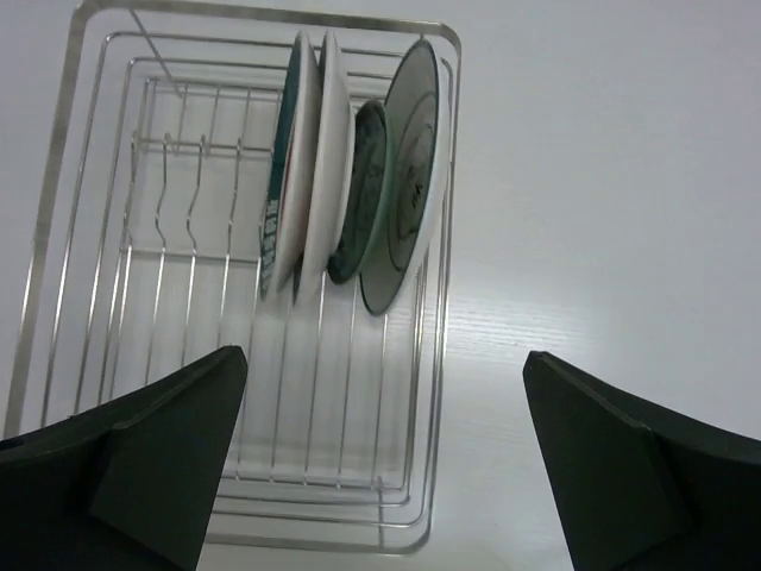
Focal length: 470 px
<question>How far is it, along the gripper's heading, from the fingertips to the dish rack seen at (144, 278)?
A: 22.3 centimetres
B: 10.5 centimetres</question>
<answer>A</answer>
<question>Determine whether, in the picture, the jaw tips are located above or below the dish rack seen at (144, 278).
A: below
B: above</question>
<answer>A</answer>
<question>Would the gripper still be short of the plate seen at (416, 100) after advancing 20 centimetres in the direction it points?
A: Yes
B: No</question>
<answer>A</answer>
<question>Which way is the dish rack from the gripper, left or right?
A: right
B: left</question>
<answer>B</answer>
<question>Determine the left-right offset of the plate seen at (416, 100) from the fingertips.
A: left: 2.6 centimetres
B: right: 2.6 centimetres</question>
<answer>B</answer>
